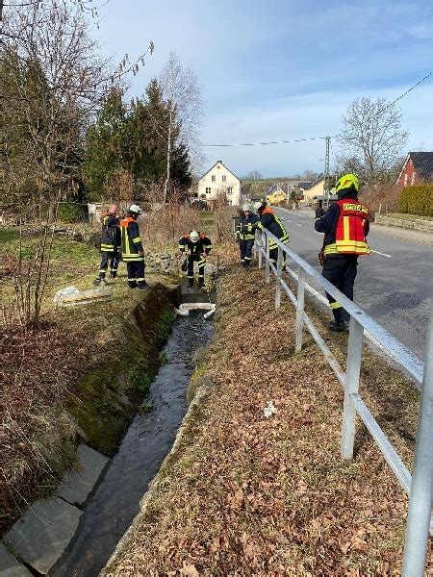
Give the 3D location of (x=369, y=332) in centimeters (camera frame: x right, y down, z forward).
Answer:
(78, 22, 230)

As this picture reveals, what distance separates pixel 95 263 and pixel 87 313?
5709mm

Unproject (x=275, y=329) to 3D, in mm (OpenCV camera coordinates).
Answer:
(779, 539, 5953)

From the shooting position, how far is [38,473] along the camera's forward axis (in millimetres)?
3988

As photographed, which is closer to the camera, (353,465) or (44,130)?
(353,465)

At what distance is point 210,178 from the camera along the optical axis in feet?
259

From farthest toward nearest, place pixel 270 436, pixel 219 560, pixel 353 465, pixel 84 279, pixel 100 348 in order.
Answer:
pixel 84 279, pixel 100 348, pixel 270 436, pixel 353 465, pixel 219 560

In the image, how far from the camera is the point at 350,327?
9.18 ft

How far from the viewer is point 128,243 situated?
9.29 meters

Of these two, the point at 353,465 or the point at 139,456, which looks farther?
the point at 139,456

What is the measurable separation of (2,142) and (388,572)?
5719 mm

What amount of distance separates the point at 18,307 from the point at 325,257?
4.16 meters

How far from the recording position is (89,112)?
5.30 m

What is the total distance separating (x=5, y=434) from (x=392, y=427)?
326 cm

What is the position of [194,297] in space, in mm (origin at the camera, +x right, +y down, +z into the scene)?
(-564, 238, 11781)

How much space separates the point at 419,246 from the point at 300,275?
479 inches

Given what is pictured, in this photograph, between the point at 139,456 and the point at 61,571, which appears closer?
the point at 61,571

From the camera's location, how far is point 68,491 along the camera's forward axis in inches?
166

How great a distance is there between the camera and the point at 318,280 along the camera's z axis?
397 centimetres

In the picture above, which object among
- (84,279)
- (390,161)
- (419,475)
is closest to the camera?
(419,475)

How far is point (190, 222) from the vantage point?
62.8 ft

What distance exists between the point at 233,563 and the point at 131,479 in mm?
2480

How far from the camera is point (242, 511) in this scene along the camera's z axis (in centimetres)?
285
